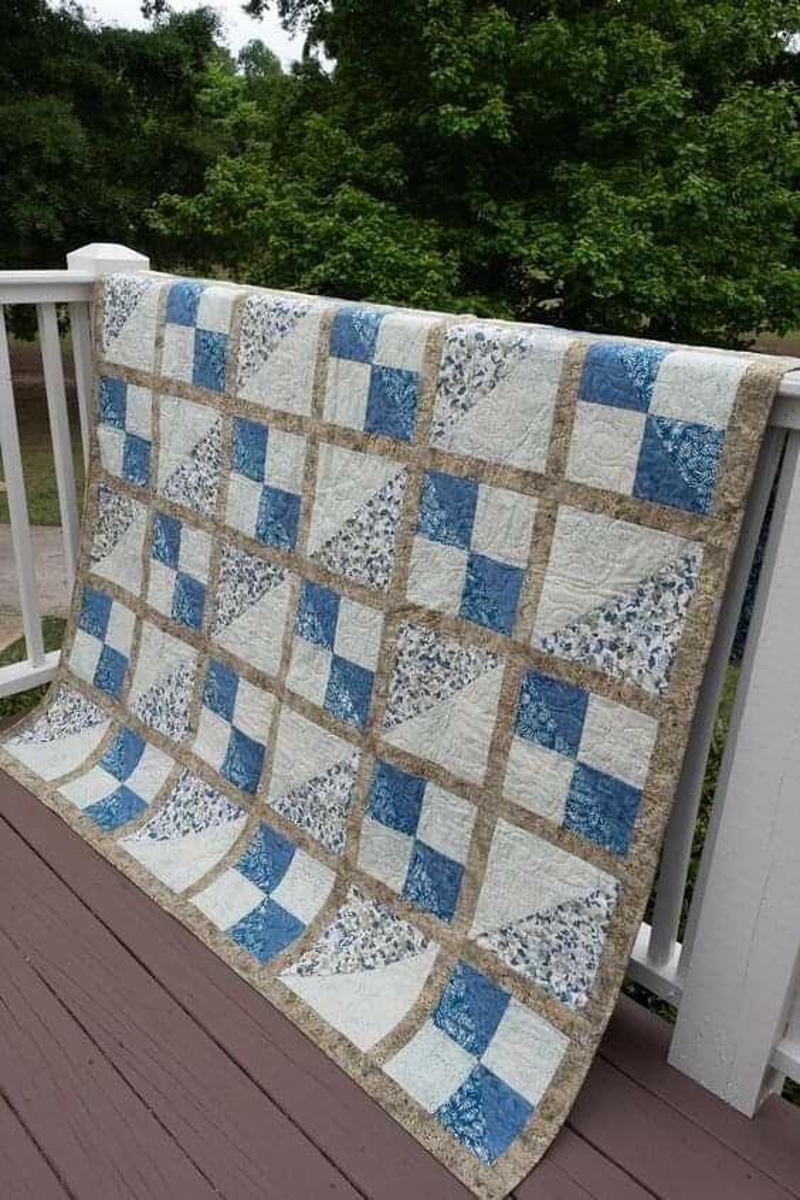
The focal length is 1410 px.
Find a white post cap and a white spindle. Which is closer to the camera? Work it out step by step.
White post cap: pixel (107, 258), depth ≈ 269.3 cm
White spindle: pixel (707, 718), depth ≈ 185.7 cm
Comparison: 185.7 < 269.3
Closer: white spindle
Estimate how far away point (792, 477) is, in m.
1.737
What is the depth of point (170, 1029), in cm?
208.9
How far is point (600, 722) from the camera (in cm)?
187.2
